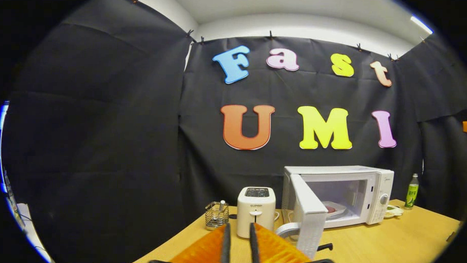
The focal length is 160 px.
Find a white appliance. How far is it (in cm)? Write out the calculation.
Position in the image: (257, 199)
Edge pixels: (237, 211), (275, 213)
Apparent span = √((275 - 237)² + (213 - 211)²) = 38 px
Physical span ≈ 11.2 cm
Distance = focal length · physical span / apparent span = 160 · 11.2 / 38 = 47.2 cm
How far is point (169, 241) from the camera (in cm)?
39.8
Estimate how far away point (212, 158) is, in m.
0.911
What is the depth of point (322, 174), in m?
0.483
